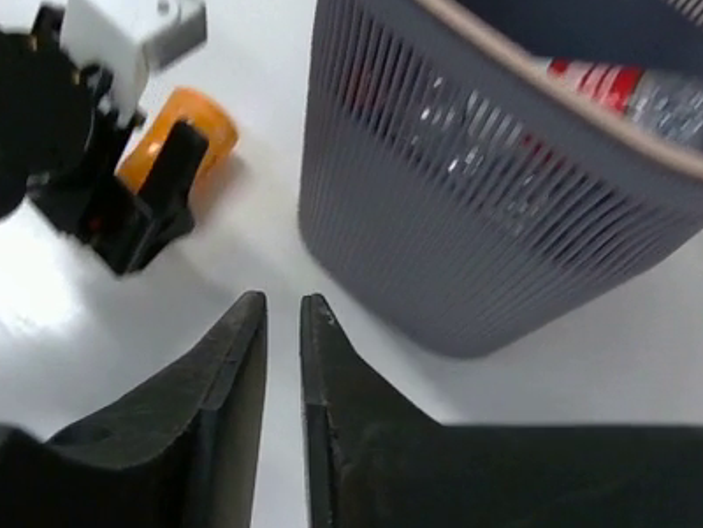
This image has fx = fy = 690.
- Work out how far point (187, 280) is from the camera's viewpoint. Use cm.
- 50.8 cm
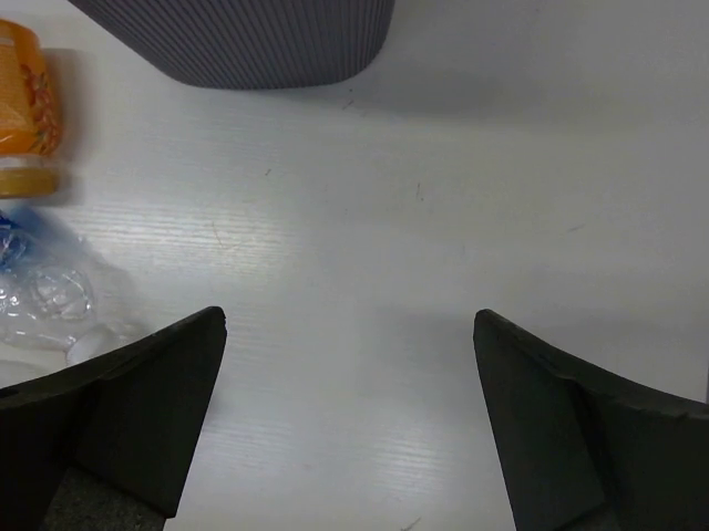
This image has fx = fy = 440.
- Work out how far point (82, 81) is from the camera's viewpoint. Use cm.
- 33.5 cm
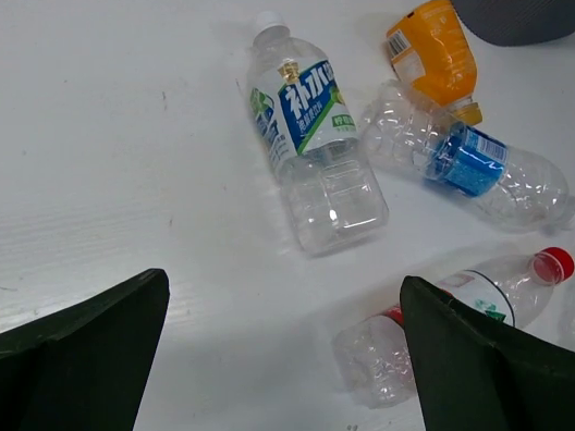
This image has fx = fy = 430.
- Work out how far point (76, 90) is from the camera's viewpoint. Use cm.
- 33.6 cm
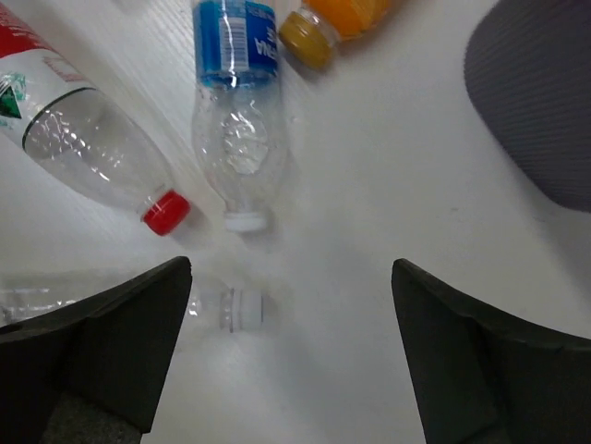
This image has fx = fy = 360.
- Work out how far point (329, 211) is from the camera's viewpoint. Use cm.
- 30.1 cm
